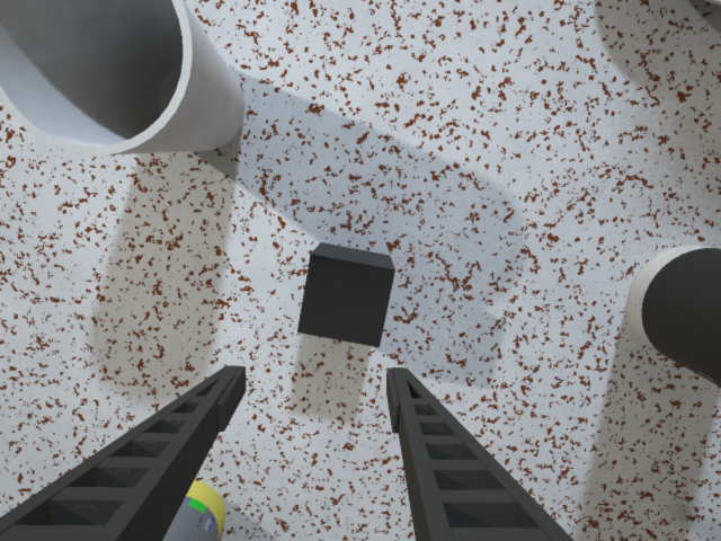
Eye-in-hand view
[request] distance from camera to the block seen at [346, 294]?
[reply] Looking through the camera, the block seen at [346, 294] is about 217 mm away.
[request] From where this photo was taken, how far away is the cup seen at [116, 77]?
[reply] The cup seen at [116, 77] appears at a camera distance of 210 mm.
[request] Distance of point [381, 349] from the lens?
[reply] The distance from the camera to point [381, 349] is 273 mm.
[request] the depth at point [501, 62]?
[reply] Along the camera's viewing axis, point [501, 62] is 244 mm out.
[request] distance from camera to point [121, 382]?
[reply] Looking through the camera, point [121, 382] is about 279 mm away.
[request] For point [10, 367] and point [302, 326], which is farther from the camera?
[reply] Comparing how far point [10, 367] and point [302, 326] are from the camera, the farther is point [10, 367].
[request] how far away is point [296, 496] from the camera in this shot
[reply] The distance from the camera to point [296, 496] is 291 mm.
